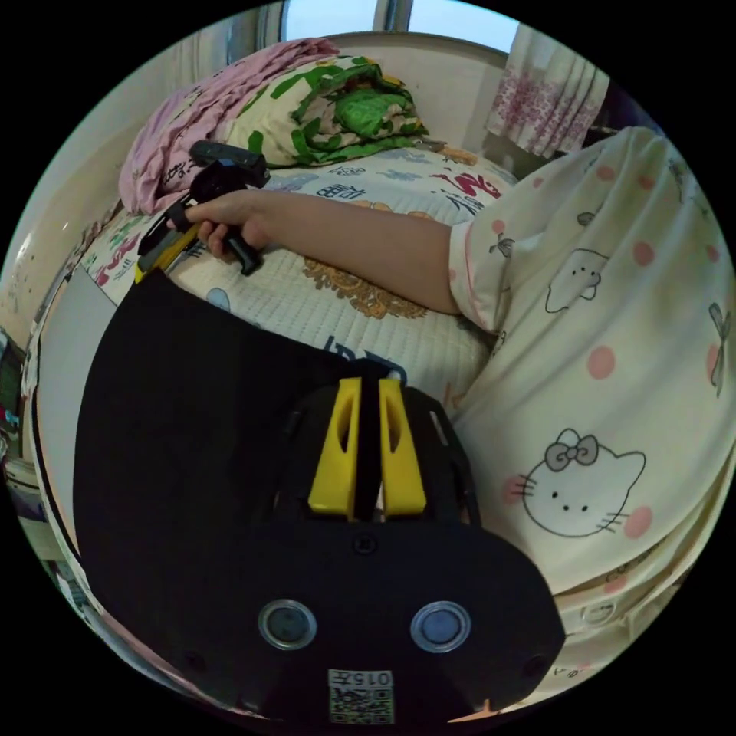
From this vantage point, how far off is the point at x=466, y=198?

32.7 cm

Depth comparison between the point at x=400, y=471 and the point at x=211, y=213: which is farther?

the point at x=211, y=213

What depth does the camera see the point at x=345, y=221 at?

19.8 cm

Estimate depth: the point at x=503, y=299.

16.3 cm

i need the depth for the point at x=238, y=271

23.4 cm

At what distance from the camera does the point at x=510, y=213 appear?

12.7 cm

